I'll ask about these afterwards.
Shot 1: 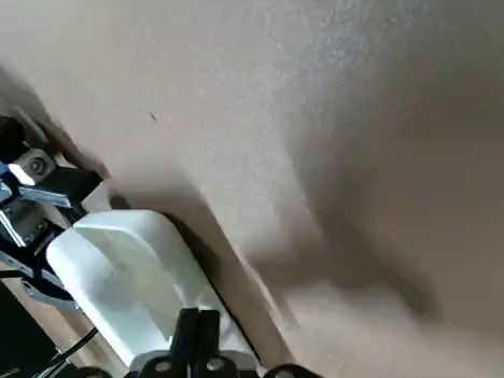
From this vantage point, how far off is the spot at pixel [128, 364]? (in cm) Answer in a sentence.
In camera coordinates, the spot at pixel [128, 364] has a depth of 18.0 centimeters.
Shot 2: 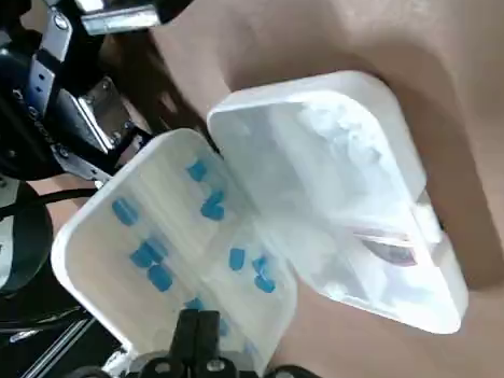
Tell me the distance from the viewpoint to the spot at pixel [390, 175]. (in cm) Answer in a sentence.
From the viewpoint of this photo, the spot at pixel [390, 175] is 12.1 centimeters away.
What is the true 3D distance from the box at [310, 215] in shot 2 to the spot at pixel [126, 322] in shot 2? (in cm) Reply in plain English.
Straight-line distance, the box at [310, 215] in shot 2 to the spot at pixel [126, 322] in shot 2: 7.8 centimeters.
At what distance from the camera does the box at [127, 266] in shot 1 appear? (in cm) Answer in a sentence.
The box at [127, 266] in shot 1 sits 16.9 centimeters from the camera.
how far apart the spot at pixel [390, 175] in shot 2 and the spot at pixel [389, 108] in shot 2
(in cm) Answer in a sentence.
The distance separating the spot at pixel [390, 175] in shot 2 and the spot at pixel [389, 108] in shot 2 is roughly 2.0 centimeters.
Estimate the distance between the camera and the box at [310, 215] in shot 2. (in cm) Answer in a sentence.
Relative to the camera, the box at [310, 215] in shot 2 sits at a depth of 16.1 centimeters.
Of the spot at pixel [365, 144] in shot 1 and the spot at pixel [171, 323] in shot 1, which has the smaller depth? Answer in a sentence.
Depth-wise, of the spot at pixel [365, 144] in shot 1 and the spot at pixel [171, 323] in shot 1, the nearer is the spot at pixel [365, 144] in shot 1.
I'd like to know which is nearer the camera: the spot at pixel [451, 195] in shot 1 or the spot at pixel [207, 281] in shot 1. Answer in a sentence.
Of the spot at pixel [451, 195] in shot 1 and the spot at pixel [207, 281] in shot 1, the one in front from the camera's view is the spot at pixel [451, 195] in shot 1.
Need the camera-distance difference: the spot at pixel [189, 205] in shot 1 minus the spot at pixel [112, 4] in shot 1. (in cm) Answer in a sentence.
The depth of the spot at pixel [189, 205] in shot 1 minus the depth of the spot at pixel [112, 4] in shot 1 comes out to 4.2 centimeters.
